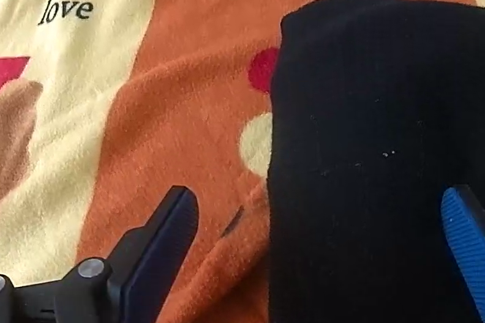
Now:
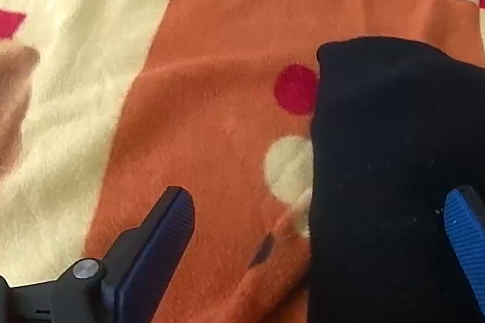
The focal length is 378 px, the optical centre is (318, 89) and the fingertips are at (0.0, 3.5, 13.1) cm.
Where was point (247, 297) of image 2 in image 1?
[213, 266]
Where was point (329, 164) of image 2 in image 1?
[281, 125]
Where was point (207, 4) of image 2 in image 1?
[184, 12]
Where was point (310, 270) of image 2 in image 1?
[269, 232]
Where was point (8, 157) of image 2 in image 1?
[19, 173]
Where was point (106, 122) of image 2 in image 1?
[95, 128]
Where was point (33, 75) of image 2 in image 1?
[37, 104]
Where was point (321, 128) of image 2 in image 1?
[277, 92]
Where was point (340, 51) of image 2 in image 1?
[295, 19]
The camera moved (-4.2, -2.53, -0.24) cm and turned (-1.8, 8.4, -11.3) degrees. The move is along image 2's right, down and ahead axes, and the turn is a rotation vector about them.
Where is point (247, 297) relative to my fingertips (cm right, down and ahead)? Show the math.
Match in image 1: (213, 266)
Lens distortion: large, but it mostly cancels out here
With the camera's turn undone = (213, 266) rotated by (1.8, -8.4, 11.3) degrees = (119, 231)
Shift in x = 119 − 247 = -128 px
Pixels from centre = 119 − 318 = -199 px
Depth = (focal length × move right − pixels from centre × move ahead) ÷ shift = (378 × (-4.2) − (-199) × (-0.24)) ÷ (-128) = (-1587.6 − 47.76) ÷ (-128) = -1635.36 ÷ (-128) = 12.8 cm
Right of the camera ≈ -2.7 cm
Down from the camera ≈ 8.0 cm
Offset = (right, down, depth) − fingertips = (-2.7, 8.0, 12.8) − (0.0, 3.5, 13.1) = (-2.7, 4.5, -0.3) cm
Would closing now pinch that exact spot? no
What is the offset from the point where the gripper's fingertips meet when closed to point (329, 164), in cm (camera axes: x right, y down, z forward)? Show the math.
Match in image 1: (281, 125)
Lens distortion: small
With the camera's turn undone = (281, 125) rotated by (1.8, -8.4, 11.3) degrees = (219, 100)
Shift in x = 219 − 329 = -110 px
Pixels from centre = 219 − 318 = -99 px
Depth = (focal length × move right − pixels from centre × move ahead) ÷ shift = (378 × (-4.2) − (-99) × (-0.24)) ÷ (-110) = (-1587.6 − 23.76) ÷ (-110) = -1611.36 ÷ (-110) = 14.6 cm
Right of the camera = (x − centre x) × depth ÷ focal length = (329 − 318) × 14.6 ÷ 378 = 0.4 cm
Down from the camera = (y − centre y) × depth ÷ focal length = (164 − 89) × 14.6 ÷ 378 = 2.9 cm
Offset = (right, down, depth) − fingertips = (0.4, 2.9, 14.6) − (0.0, 3.5, 13.1) = (0.4, -0.6, 1.5) cm
Would closing now pinch that exact spot? no
